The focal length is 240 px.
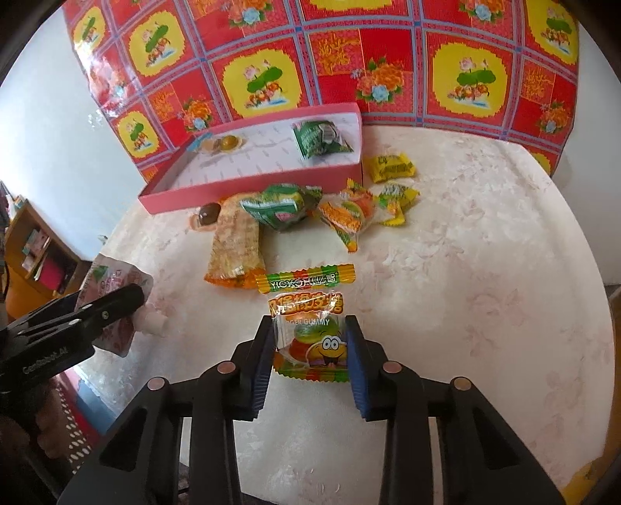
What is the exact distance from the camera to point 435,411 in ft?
0.198

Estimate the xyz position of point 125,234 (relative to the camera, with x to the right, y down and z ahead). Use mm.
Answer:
(-259, -37, 258)

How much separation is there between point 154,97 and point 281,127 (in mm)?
247

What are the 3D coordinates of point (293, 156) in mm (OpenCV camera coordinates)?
(-22, -125, 266)

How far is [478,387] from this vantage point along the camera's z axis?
100 millimetres

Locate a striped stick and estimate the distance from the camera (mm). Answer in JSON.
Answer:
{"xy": [307, 278], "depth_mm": 117}

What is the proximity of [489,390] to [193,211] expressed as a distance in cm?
31.7

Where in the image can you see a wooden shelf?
[35,249]

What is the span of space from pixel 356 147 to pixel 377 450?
0.925 ft

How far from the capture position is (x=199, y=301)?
17.3cm

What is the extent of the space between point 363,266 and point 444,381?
95mm

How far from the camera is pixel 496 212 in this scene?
0.537 feet

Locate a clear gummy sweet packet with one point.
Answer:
[309,338]

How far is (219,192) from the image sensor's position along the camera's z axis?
0.223 meters

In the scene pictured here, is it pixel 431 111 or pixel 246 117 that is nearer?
pixel 431 111

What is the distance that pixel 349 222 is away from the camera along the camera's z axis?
0.161m

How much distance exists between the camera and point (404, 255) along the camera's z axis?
16.3cm

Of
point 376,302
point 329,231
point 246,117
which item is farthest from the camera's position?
point 246,117

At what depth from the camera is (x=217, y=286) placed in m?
0.178

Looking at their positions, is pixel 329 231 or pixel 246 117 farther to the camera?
pixel 246 117
